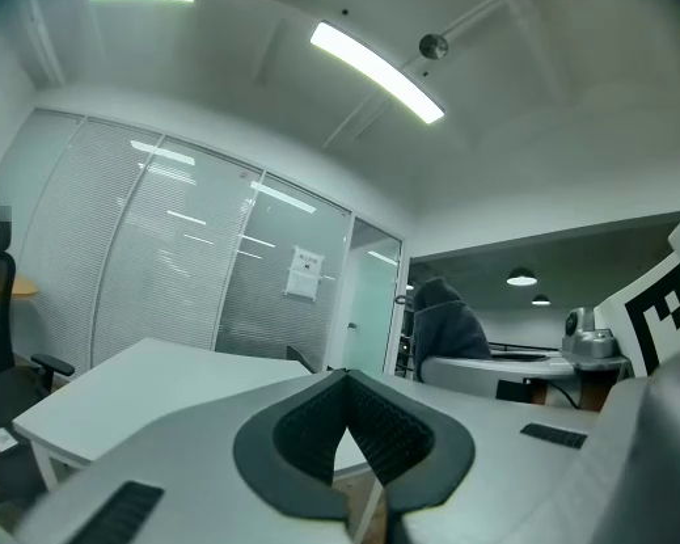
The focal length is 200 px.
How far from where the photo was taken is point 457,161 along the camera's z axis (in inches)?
104.08

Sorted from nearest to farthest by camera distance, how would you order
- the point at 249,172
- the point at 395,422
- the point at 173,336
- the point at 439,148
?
1. the point at 395,422
2. the point at 173,336
3. the point at 249,172
4. the point at 439,148

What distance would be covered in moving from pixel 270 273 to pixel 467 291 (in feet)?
14.96

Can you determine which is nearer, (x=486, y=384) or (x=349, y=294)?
(x=486, y=384)

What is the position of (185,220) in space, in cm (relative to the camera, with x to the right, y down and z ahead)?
(-140.4, -47.2, 151.9)

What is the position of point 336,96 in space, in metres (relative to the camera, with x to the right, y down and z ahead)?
(-0.064, -2.392, 2.191)

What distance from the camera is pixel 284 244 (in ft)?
6.70

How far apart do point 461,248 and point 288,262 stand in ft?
7.04

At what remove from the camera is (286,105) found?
217.9cm

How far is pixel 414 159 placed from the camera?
3.05 meters

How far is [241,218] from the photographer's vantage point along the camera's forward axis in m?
1.81

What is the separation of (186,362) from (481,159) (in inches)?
148.72

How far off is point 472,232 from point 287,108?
9.618ft

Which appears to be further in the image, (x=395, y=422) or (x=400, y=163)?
(x=400, y=163)

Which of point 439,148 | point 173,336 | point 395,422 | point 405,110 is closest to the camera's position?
point 395,422

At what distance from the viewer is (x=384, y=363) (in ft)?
8.74

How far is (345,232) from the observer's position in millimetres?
2496

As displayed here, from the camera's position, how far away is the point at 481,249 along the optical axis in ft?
7.10

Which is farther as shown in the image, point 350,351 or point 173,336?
point 350,351

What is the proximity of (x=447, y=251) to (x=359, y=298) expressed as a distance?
4.618 feet

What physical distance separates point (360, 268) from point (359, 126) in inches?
82.12

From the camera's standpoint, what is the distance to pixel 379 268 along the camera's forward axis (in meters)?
2.96

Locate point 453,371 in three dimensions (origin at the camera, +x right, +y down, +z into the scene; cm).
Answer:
(7.1, 6.2, 10.6)
